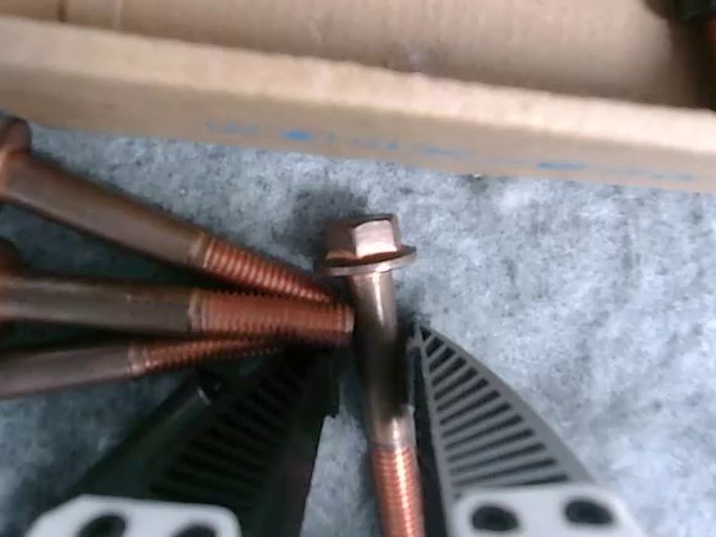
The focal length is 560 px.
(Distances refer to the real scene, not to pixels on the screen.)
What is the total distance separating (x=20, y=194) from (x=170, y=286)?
0.030 m

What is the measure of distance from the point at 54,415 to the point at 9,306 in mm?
26

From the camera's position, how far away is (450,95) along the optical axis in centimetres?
6.7

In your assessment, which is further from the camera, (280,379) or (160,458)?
(280,379)

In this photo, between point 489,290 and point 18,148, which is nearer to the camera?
point 18,148

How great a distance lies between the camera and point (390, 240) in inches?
4.24

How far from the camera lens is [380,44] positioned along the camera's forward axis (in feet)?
0.379

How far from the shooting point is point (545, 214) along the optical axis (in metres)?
0.124

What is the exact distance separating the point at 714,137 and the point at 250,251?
80mm

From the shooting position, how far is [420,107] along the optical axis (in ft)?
0.220

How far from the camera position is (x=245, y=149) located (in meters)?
0.115

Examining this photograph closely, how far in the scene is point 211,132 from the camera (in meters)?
0.097

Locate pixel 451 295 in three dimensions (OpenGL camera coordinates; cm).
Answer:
(2.1, -0.6, -12.3)

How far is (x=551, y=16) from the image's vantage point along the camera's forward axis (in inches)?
4.72

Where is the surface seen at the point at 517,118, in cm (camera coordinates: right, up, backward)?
(2.0, 1.8, -6.9)

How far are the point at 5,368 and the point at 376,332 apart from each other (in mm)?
69

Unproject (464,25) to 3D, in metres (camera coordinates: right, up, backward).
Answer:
(0.022, 0.051, -0.117)

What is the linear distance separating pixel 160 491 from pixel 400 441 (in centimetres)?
5.1

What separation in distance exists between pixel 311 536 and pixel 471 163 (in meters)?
0.086

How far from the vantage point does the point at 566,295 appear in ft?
0.414

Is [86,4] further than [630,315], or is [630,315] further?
[630,315]
